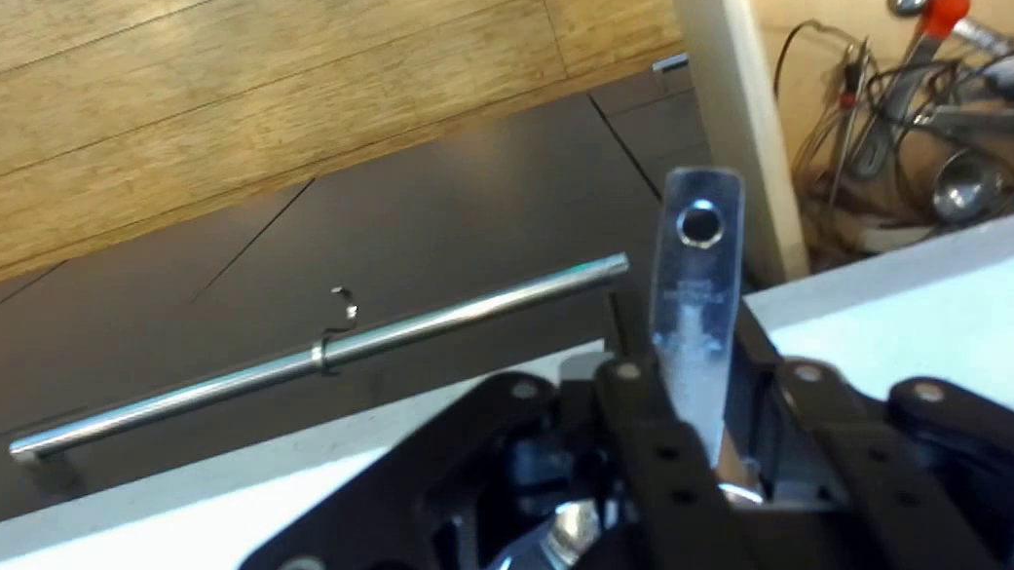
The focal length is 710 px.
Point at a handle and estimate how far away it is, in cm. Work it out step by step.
Position in the image: (698, 289)
Edge pixels: (650, 312), (737, 318)
Apparent size = √((737 - 650)² + (318 - 312)²) = 87 px
Actual size ≈ 1.8 cm
Distance from the camera = focal length · actual size / apparent size = 710 · 1.8 / 87 = 14.7 cm
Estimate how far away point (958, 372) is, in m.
0.29
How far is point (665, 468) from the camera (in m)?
0.09
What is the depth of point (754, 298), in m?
0.31
